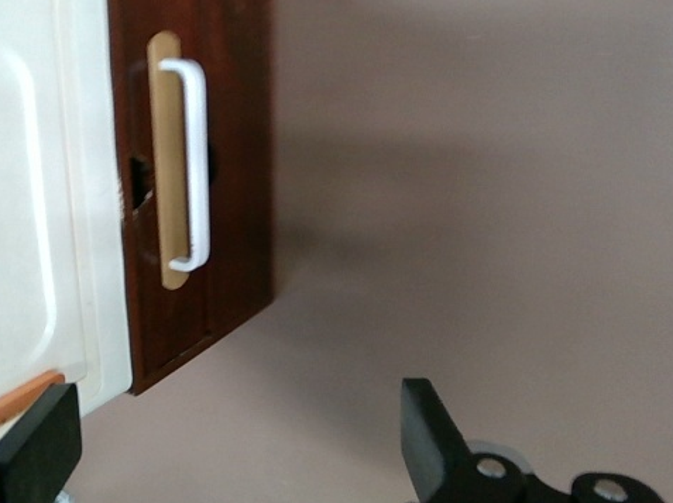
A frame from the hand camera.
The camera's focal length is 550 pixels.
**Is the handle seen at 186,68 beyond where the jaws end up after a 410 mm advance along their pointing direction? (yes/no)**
no

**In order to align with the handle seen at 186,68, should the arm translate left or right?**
left

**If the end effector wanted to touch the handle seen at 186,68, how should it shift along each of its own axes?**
54 mm to the left, 99 mm up, 262 mm forward

